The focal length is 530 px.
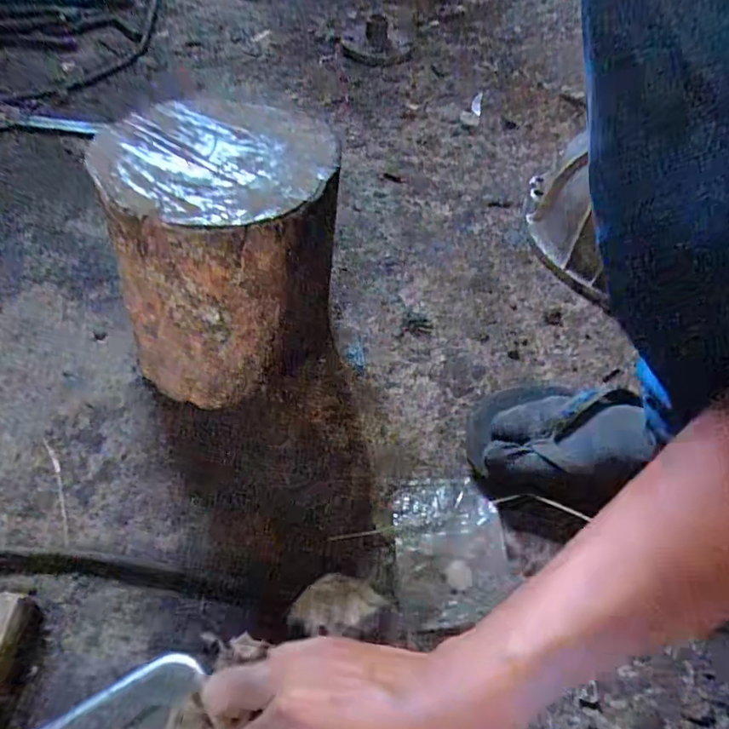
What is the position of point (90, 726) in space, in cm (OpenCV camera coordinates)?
(-15.3, 20.2, 29.8)

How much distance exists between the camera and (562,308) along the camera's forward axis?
0.61 metres

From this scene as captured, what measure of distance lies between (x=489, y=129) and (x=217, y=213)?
2.067 feet

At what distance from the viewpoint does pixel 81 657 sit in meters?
0.37

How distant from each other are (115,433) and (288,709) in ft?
1.06

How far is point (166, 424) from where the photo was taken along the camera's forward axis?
0.49m

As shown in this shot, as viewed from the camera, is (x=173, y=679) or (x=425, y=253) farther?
(x=425, y=253)

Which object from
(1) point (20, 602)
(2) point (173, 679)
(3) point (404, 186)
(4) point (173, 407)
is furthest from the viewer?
(3) point (404, 186)

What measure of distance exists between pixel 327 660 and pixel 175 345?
0.29 metres

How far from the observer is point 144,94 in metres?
0.88

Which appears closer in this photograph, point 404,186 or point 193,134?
point 193,134

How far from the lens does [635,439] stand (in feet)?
1.39

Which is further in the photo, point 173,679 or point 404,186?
point 404,186

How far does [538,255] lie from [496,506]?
1.142ft

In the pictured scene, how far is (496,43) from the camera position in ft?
3.40

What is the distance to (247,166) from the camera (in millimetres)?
409

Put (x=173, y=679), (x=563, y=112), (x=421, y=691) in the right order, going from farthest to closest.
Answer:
(x=563, y=112)
(x=173, y=679)
(x=421, y=691)

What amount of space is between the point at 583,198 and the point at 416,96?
0.43 metres

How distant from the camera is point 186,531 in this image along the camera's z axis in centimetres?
43.0

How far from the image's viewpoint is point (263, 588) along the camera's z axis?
0.40 metres

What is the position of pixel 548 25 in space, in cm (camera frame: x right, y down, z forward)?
(38.1, -70.4, 110.7)

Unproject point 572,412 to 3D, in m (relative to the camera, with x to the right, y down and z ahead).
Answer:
(0.179, 0.041, 0.458)

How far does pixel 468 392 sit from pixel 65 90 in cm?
87.5
